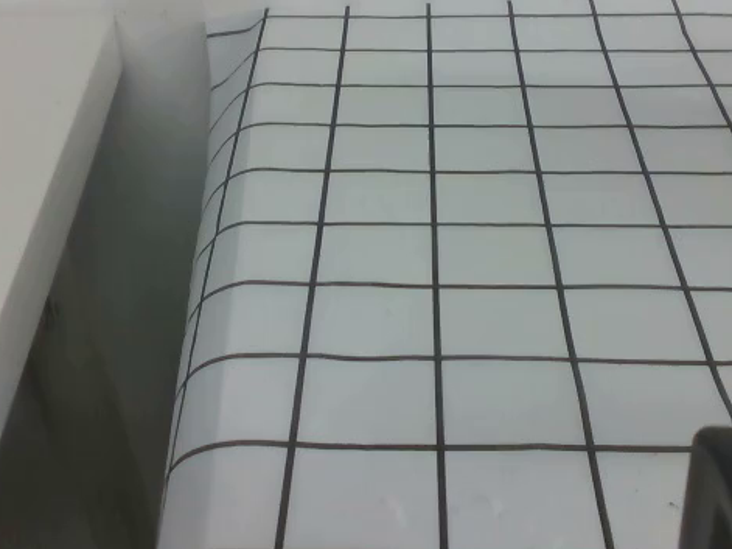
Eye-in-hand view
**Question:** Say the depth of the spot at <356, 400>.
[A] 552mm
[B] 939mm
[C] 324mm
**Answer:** [C] 324mm

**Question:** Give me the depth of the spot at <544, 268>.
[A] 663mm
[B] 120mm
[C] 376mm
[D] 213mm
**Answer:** [C] 376mm

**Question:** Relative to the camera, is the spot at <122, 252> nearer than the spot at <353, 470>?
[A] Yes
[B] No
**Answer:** [B] No

